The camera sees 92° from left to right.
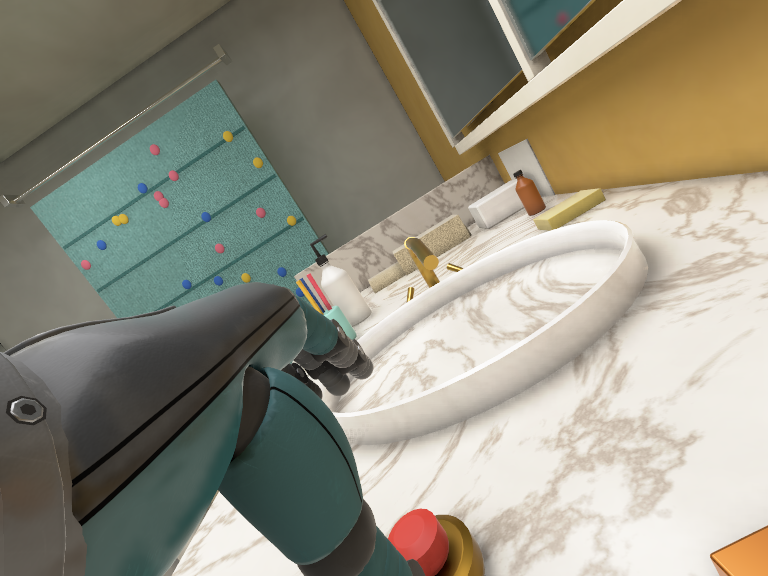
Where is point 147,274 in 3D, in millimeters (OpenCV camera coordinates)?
(-1402, -80, 2220)

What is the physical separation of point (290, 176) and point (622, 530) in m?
2.498

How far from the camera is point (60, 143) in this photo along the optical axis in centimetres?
237.3

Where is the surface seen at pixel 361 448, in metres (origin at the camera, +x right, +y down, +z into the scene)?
(-0.028, 0.202, 0.471)

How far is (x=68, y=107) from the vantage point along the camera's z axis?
2.282 metres

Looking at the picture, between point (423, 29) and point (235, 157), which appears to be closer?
point (423, 29)

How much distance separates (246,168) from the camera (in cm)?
211.7

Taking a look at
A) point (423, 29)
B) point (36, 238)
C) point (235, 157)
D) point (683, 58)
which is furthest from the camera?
point (36, 238)

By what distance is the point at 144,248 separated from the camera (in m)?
2.190

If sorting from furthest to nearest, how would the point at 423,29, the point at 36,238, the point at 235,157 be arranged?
1. the point at 36,238
2. the point at 235,157
3. the point at 423,29

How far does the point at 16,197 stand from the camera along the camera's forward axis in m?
2.134

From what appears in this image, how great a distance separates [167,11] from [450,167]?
1.771m

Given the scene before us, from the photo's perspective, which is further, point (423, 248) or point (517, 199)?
point (517, 199)

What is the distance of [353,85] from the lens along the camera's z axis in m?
2.345

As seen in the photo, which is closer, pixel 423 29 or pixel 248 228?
pixel 423 29

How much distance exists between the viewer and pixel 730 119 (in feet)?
1.752

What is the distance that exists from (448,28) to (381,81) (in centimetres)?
150.0

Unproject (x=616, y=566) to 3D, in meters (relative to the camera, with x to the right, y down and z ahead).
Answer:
(0.131, 0.157, 0.211)

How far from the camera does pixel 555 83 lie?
694mm

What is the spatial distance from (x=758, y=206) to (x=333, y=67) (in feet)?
7.819

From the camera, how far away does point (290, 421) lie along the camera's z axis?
84 mm

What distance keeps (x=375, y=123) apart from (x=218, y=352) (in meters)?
2.547

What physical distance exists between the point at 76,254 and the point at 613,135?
2679 mm
